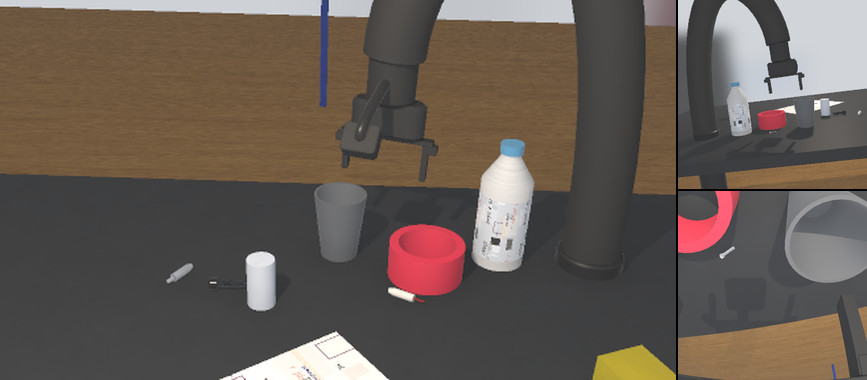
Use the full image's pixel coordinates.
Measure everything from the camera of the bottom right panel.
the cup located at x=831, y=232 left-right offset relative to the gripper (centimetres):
right: 6.5
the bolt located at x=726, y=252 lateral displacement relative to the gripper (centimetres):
left: 4.9
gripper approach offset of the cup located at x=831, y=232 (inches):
3.5
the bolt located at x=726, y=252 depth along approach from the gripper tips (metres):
0.115
